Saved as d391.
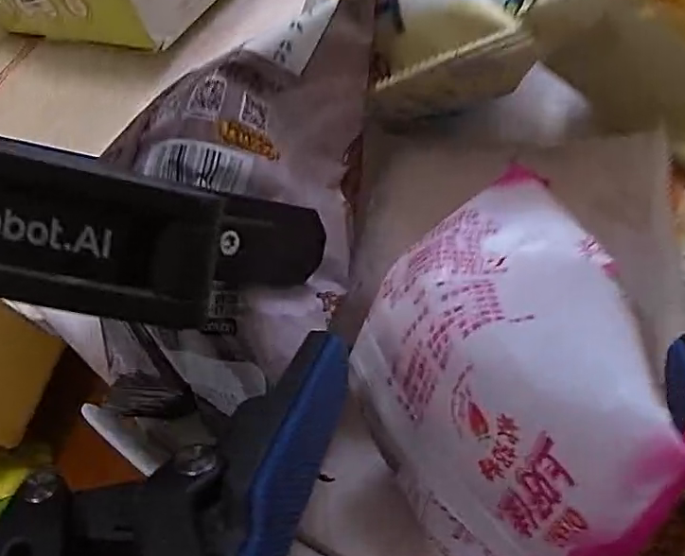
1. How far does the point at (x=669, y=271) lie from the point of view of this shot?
around 0.126 metres
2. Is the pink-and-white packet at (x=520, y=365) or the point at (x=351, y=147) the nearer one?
the pink-and-white packet at (x=520, y=365)
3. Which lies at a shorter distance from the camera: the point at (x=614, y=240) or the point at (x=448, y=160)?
the point at (x=614, y=240)
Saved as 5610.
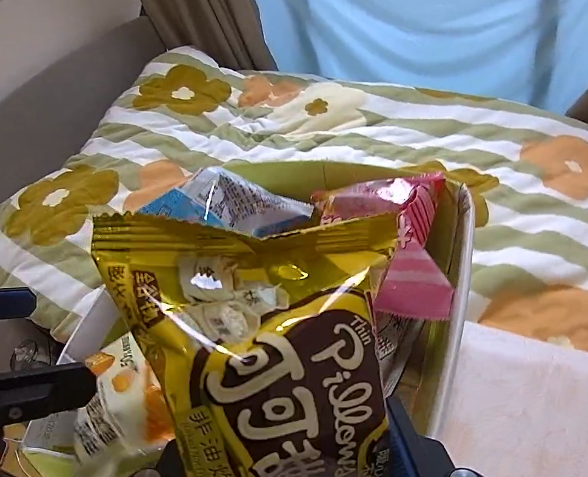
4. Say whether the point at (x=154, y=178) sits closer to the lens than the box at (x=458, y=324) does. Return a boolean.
false
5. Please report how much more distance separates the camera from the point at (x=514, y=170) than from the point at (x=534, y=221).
around 0.117 metres
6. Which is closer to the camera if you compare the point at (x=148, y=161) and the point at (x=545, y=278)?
the point at (x=545, y=278)
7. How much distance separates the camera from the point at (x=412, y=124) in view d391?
around 0.166 metres
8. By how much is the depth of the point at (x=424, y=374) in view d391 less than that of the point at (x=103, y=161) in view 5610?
0.781 metres
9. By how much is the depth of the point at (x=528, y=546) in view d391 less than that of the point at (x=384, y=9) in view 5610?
1.059 metres
